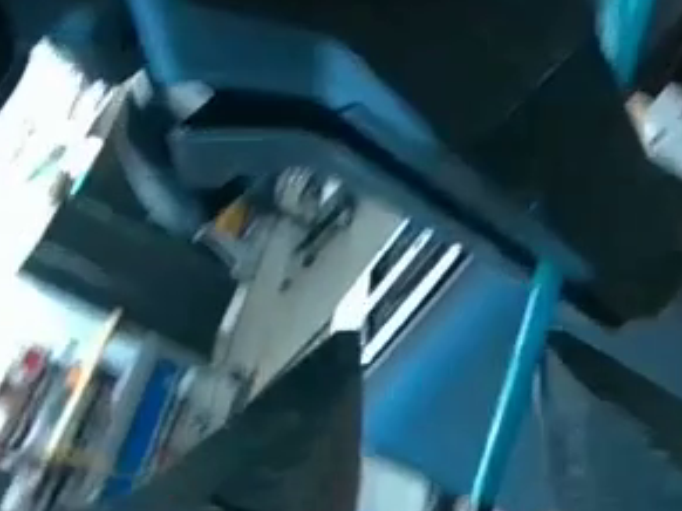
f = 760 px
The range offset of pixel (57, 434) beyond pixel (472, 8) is 405.9 cm.
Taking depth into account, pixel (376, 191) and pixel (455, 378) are 31.8 cm apart.
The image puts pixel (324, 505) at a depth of 7.4 cm.
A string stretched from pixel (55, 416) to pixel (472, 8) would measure 466.7 cm.
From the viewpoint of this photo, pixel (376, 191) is 12.6 cm away.
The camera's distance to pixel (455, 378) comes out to 42.8 cm.
